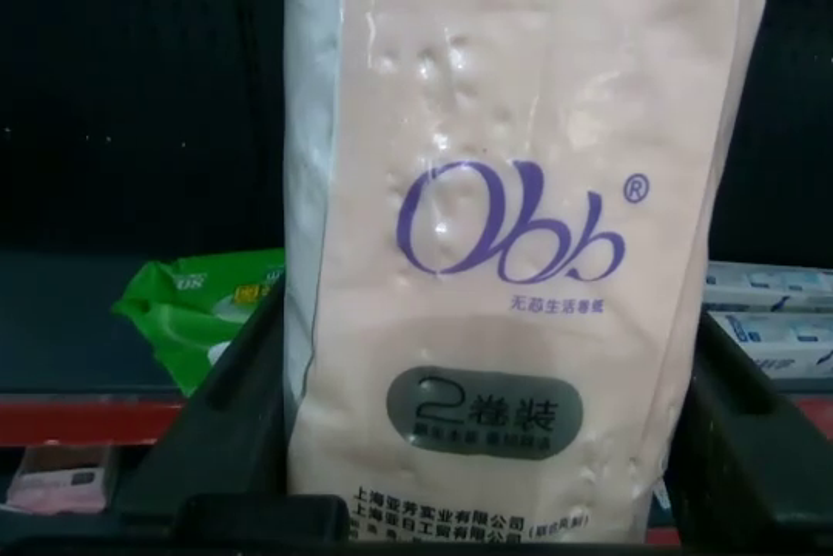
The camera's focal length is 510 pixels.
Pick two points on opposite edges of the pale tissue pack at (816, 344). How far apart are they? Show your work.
Actual span ≈ 5.9 cm
Endpoints: (816, 378), (817, 314)
Span in the image = √((817 - 816)² + (378 - 314)²) = 64 px
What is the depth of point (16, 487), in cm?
69.3
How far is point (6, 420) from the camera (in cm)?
38.6
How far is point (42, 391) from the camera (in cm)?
38.9
